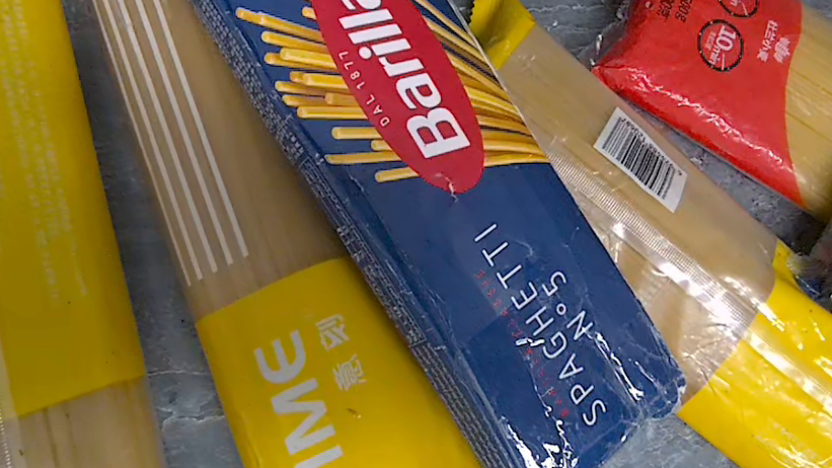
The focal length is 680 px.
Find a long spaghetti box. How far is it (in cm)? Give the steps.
Pixel: (377, 107)
Edges: (279, 141), (465, 24)
Apparent span = sqrt((465 - 279)^2 + (141 - 24)^2) = 220 px
Physical span: about 7.1 cm
Distance from the camera = focal length * physical span / apparent span = 680 * 7.1 / 220 = 21.9 cm
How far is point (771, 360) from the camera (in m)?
0.25
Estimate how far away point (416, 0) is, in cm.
22.0
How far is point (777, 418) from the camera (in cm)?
25.2
